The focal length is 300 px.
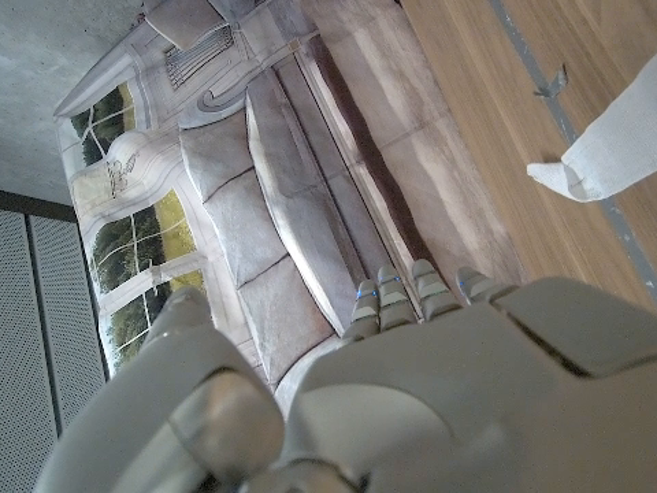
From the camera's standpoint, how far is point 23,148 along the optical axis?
1.149 metres

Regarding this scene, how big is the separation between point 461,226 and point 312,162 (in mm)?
305

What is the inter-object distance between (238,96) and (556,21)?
2.066 ft

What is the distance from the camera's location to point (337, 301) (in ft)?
1.760

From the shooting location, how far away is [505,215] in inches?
19.00

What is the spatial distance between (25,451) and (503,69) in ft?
5.027

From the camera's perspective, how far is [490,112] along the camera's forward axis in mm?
397

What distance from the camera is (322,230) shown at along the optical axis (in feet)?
1.846

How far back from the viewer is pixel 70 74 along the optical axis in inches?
38.29

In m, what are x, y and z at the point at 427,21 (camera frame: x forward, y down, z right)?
(0.501, -0.340, 0.164)

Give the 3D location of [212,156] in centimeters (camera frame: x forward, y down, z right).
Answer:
(67.8, -17.8, -24.8)

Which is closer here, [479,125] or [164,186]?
[479,125]

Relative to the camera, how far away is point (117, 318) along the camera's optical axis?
67.5 cm

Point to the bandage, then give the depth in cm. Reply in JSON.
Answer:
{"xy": [637, 137], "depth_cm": 19.5}

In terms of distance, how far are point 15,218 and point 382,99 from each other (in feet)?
5.043

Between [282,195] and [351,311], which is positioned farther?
[282,195]

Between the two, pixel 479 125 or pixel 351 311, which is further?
pixel 351 311

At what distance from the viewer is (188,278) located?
662 millimetres
